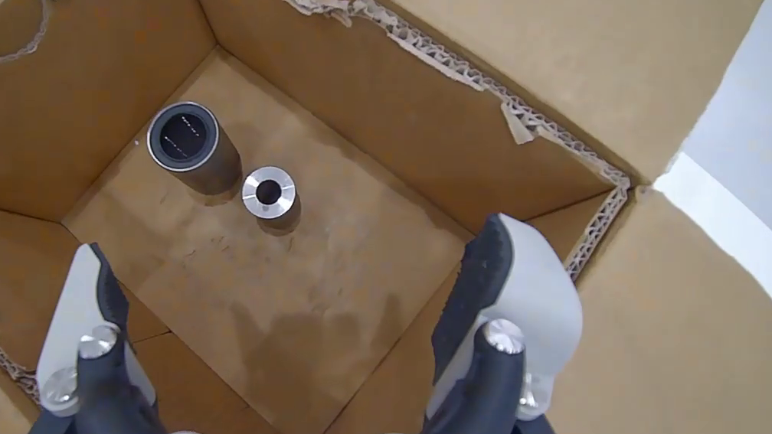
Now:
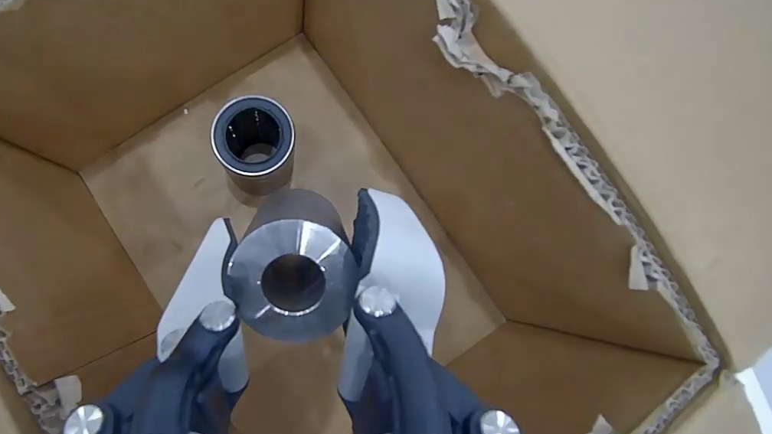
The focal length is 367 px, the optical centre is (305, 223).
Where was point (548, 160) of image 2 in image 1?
[407, 60]
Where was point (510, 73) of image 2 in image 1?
[349, 2]
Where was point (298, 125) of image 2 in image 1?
[235, 125]
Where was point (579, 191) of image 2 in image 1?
[440, 76]
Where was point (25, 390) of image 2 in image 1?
[17, 376]
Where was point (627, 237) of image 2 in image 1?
[493, 99]
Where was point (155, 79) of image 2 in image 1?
[96, 120]
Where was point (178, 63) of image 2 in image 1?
[112, 101]
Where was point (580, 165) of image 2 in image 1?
[430, 53]
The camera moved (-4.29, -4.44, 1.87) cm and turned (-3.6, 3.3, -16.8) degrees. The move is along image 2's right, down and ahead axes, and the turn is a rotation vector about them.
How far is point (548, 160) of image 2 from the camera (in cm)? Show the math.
Match in image 1: (407, 60)
Lens distortion: too large to triangulate
Estimated depth ≈ 15.1 cm
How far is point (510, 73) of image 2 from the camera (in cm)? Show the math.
Match in image 1: (349, 2)
Lens distortion: too large to triangulate
Estimated depth ≈ 14.7 cm
